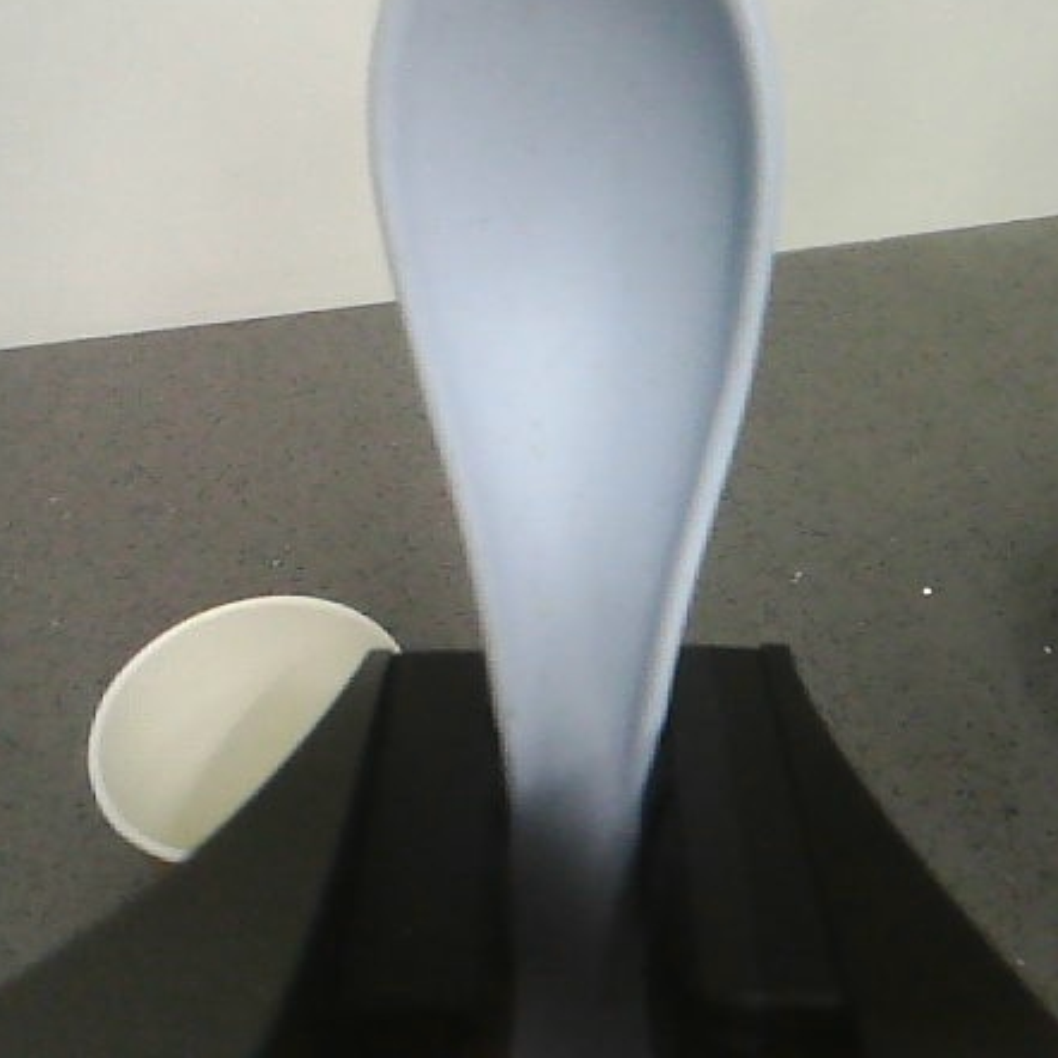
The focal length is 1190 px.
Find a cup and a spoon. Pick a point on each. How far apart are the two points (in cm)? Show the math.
Cup: pixel (207, 712), depth ≈ 36.7 cm
Spoon: pixel (573, 106), depth ≈ 10.4 cm
Gap across the image ≈ 16.0 cm
Depth gap = 36.7 - 10.4 = 26.3 cm
Distance = √(gap across the image² + depth gap²) = √(16.0² + 26.3²) = 30.8 cm
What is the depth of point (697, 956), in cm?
7.2
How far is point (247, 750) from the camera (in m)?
0.380
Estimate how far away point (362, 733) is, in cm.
9.4
